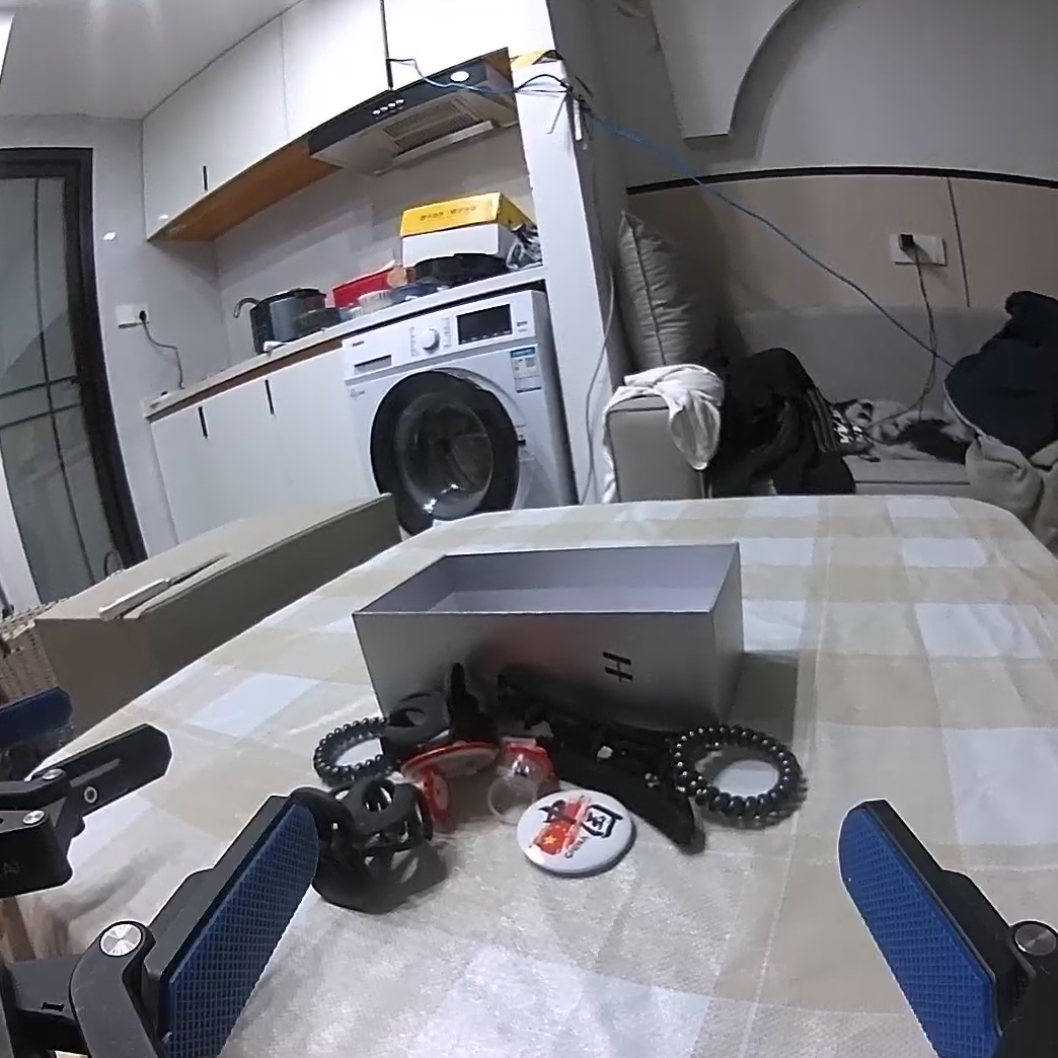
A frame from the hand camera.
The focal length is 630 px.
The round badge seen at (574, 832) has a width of 4.3 cm.
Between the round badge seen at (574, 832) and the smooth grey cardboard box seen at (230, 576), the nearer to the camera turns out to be the round badge.
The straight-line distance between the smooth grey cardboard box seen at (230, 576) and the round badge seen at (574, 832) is 51.7 cm.
